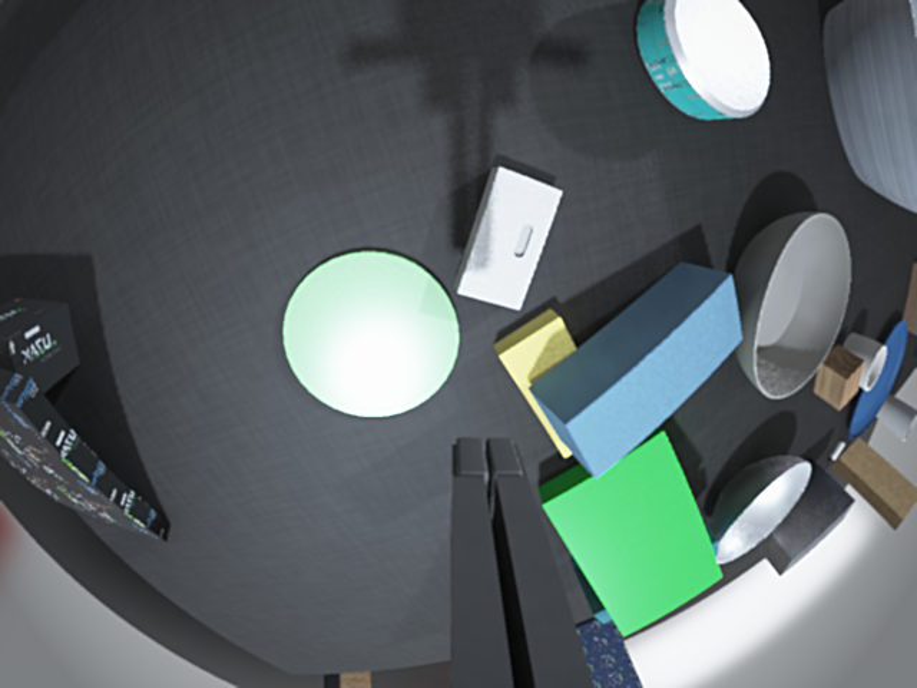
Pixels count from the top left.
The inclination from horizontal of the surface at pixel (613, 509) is 28 deg.
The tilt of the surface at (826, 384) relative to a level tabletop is 90 deg.
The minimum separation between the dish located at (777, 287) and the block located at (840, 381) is 10 centimeters.
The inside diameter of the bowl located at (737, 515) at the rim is 14 centimeters.
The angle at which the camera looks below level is 65 deg.
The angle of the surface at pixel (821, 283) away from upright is 25 deg.
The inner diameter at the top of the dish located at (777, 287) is 14 centimeters.
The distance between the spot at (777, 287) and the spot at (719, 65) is 18 centimeters.
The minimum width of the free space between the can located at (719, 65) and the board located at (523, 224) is 9 centimeters.
